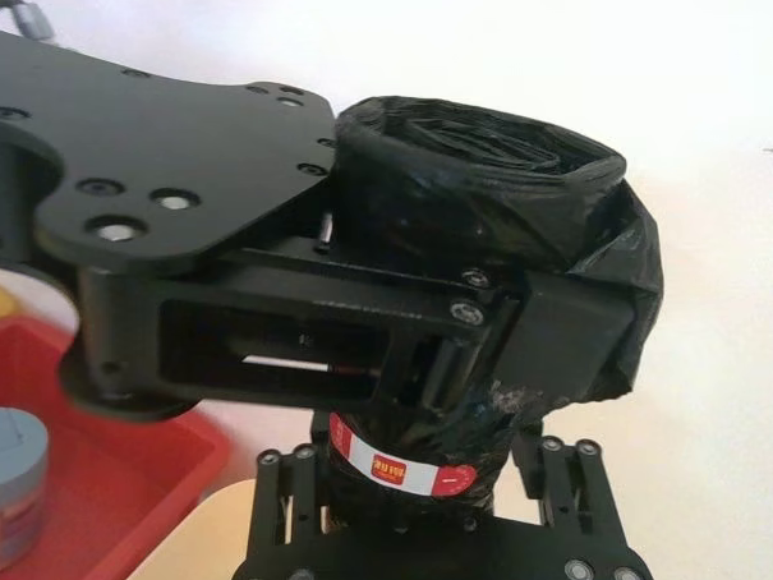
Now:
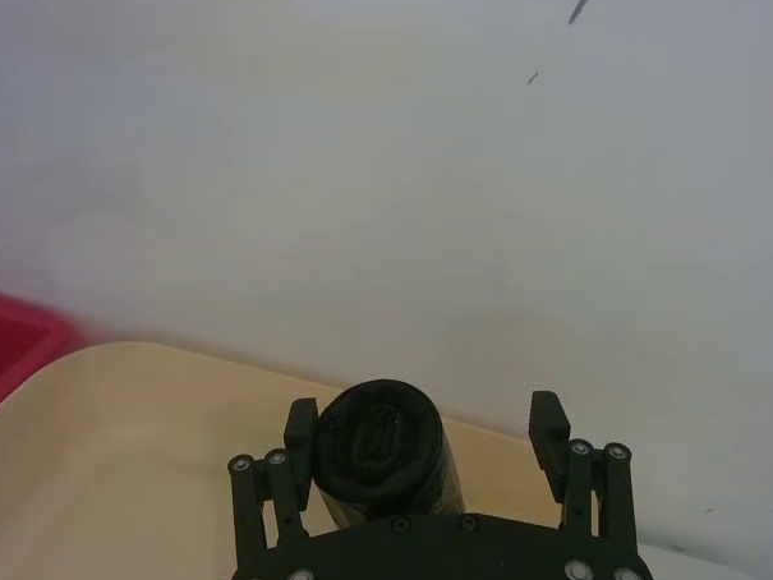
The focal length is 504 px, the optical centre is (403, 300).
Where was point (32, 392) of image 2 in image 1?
[190, 522]
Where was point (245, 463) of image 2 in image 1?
on the gripper
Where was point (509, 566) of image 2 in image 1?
on the gripper
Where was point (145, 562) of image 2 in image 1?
out of view
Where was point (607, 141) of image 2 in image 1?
out of view
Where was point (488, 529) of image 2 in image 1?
on the gripper
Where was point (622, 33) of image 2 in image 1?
out of view
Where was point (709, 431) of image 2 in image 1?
out of view
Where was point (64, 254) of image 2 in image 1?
hidden
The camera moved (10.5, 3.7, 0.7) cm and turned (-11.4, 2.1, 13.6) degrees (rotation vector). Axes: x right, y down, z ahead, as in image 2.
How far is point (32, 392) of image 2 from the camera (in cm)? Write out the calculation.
In image 1: (190, 522)
Lens distortion: small
Corrected for the turn = (190, 522) rotated by (11.4, -2.1, -13.6) degrees = (228, 456)
Shift in x = 228 − 32 = 196 px
Pixels from centre = 228 − 403 = -175 px
Depth = (focal length × move right − pixels from centre × move ahead) / shift = (504 × 10.5 − (-175) × 0.7) / 196 = (5292 − (-122.5)) / 196 = 5414.5 / 196 = 27.6 cm
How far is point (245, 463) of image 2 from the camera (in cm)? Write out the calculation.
In image 1: it moves with the camera, so can't triangulate
Depth ≈ 14.7 cm
